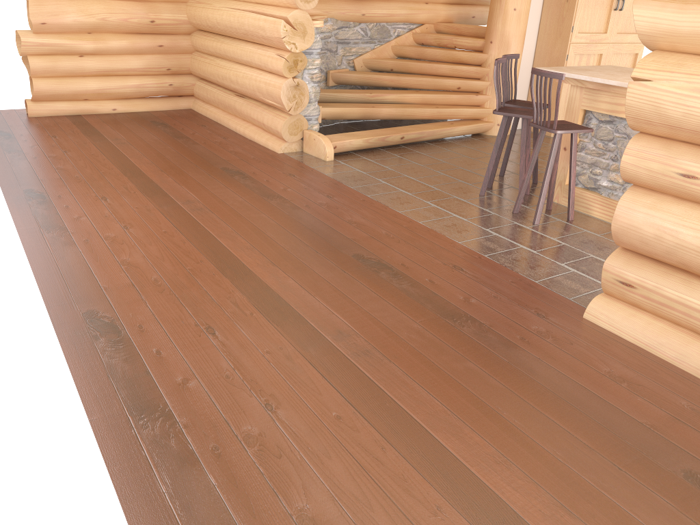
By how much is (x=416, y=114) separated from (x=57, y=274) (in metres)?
5.49

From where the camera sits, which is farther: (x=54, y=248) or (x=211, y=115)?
(x=211, y=115)

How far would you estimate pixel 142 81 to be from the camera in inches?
358

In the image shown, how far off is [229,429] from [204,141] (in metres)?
5.59

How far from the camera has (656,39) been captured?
3399mm

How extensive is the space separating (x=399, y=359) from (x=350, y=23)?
658 centimetres

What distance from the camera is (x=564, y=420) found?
2947 millimetres

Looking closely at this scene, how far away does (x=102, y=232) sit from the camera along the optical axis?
190 inches

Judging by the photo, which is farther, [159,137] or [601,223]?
[159,137]

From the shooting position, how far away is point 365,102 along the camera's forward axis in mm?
8406

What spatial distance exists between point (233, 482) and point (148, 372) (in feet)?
3.05

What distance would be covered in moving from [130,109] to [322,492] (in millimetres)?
8092

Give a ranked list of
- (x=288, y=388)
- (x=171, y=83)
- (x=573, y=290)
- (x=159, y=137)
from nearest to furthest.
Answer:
(x=288, y=388) → (x=573, y=290) → (x=159, y=137) → (x=171, y=83)

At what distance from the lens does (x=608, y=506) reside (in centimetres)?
246

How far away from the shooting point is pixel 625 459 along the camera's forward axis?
2716 millimetres

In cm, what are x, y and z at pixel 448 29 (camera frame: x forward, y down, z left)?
(922, -354, -150)

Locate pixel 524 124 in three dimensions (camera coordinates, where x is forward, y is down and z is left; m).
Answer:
(5.83, -1.32, -1.68)

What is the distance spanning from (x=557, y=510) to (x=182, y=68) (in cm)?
870

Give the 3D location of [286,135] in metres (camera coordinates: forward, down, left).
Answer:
(7.27, -1.53, 0.77)

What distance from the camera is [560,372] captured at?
3330mm

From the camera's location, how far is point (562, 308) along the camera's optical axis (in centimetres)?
402

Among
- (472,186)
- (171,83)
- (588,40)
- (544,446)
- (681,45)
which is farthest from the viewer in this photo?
(171,83)

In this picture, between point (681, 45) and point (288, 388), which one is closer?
point (288, 388)
